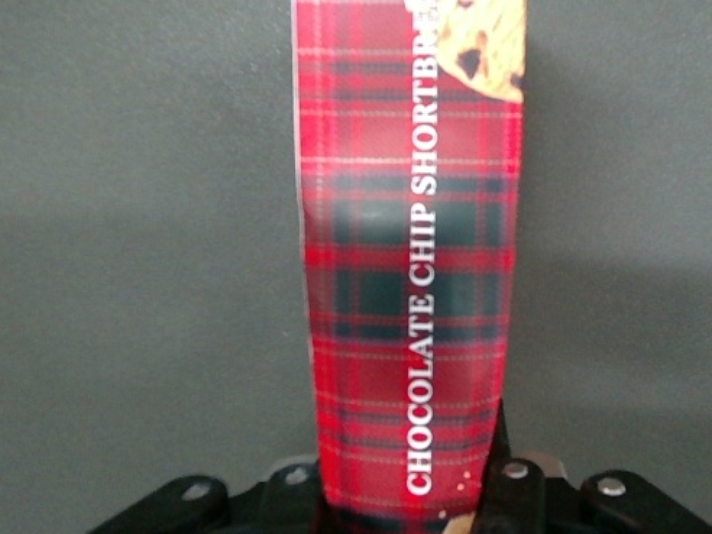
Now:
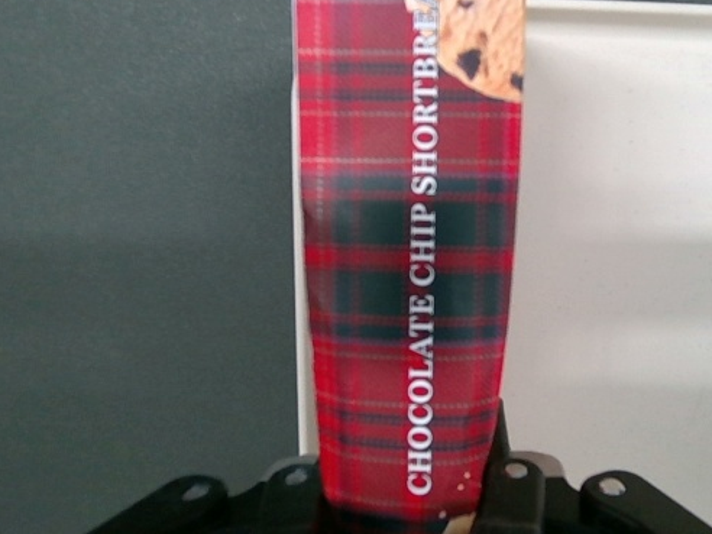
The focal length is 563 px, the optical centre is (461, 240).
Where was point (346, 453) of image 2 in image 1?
on the gripper
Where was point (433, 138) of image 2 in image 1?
moved
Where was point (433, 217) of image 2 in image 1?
moved
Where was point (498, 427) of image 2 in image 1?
on the gripper
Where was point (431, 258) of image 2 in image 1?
moved
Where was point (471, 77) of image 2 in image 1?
moved
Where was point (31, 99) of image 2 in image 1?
[672, 169]
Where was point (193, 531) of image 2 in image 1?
on the gripper
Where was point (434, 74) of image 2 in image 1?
moved
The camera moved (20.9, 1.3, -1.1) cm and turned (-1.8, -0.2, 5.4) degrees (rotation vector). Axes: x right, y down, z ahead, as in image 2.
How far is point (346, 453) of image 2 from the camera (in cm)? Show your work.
In image 1: it moves with the camera, so can't triangulate
Depth by eye: about 9.9 cm
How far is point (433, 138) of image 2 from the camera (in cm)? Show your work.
In image 1: it moved, so can't triangulate
Depth by eye: about 8.6 cm
